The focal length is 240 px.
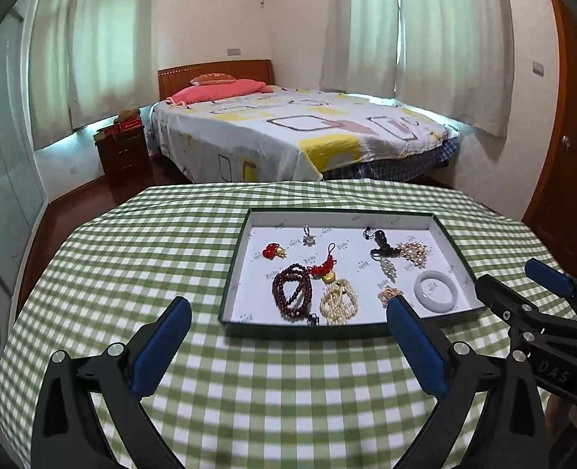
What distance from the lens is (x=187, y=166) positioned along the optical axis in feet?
4.149

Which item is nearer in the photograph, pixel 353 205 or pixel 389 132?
pixel 353 205

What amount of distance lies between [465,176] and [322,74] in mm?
1559

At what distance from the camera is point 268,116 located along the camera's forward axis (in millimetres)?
851

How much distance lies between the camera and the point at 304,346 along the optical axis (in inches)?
9.30

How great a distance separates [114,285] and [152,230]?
139 mm

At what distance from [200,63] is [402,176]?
7.595ft

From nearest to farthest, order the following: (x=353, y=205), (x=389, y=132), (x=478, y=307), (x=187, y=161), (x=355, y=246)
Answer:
1. (x=478, y=307)
2. (x=355, y=246)
3. (x=353, y=205)
4. (x=389, y=132)
5. (x=187, y=161)

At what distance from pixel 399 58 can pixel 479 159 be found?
3.187 feet

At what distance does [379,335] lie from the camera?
236 millimetres

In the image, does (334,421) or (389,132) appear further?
(389,132)

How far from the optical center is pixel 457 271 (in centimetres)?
29.6

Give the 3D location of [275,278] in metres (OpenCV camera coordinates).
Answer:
(-0.017, 0.056, 0.300)

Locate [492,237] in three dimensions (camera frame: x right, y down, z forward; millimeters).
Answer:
(445, 9, 378)

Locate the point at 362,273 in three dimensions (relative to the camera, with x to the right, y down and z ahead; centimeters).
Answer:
(10.3, 5.4, 31.8)

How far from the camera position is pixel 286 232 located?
0.388 meters

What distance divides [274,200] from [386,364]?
360 millimetres

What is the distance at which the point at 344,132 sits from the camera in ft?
2.213

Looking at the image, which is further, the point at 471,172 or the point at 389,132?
the point at 471,172

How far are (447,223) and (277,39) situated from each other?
9.458 ft

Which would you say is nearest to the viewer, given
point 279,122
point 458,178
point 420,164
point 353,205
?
point 353,205

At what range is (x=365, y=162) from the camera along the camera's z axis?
69.7 cm

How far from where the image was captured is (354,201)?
17.83 inches
